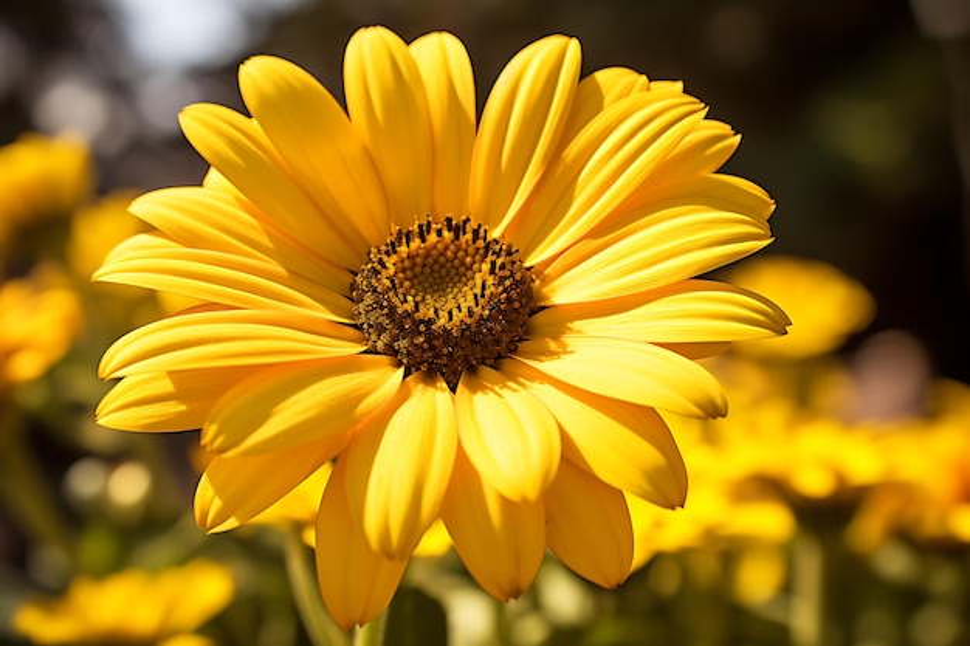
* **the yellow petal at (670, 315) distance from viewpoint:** 174 mm
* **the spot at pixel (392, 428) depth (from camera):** 167 mm
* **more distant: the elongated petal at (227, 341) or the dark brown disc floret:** The dark brown disc floret
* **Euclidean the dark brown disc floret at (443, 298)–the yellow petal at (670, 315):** 36 mm
